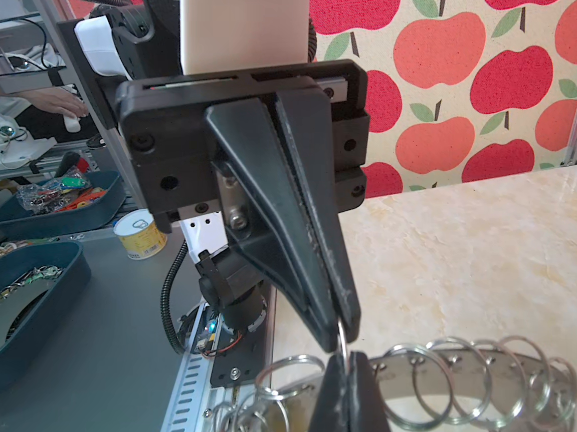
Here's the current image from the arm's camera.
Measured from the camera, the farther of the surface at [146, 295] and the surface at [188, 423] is the surface at [146, 295].
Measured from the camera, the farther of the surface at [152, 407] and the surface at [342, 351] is the surface at [152, 407].
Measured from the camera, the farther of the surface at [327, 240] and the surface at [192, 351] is the surface at [192, 351].
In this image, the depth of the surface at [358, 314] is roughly 9 centimeters.
